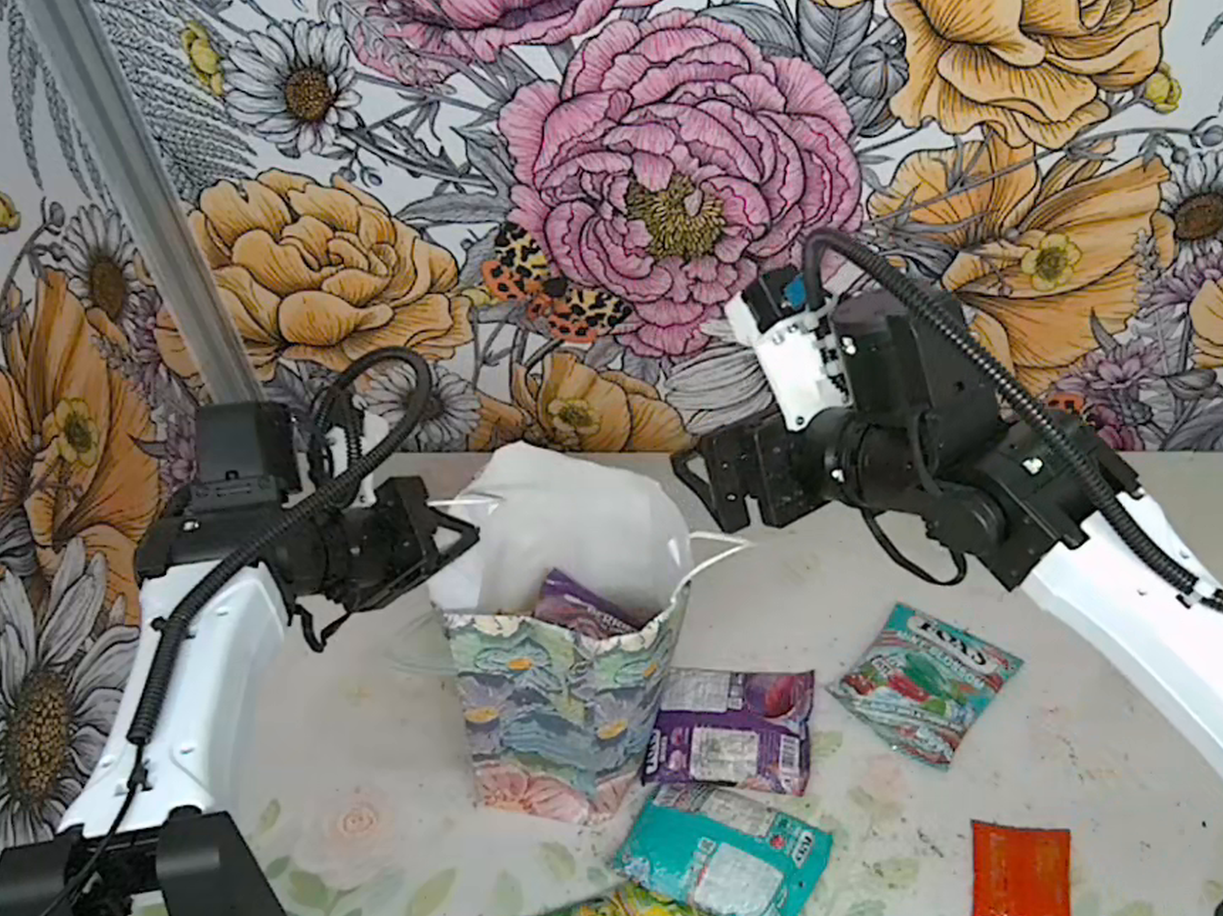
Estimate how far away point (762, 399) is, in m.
1.21
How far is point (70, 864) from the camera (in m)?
0.44
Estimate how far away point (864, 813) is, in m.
0.96
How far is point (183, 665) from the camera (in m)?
0.53
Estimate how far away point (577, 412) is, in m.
1.23
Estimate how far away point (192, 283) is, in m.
1.06
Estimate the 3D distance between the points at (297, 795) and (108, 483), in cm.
32.5
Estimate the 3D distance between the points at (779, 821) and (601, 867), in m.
0.16
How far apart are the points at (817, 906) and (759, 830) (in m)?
0.08
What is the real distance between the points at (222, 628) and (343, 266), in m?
0.63
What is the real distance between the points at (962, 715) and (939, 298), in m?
0.54
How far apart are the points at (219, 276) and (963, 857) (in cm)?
91.5
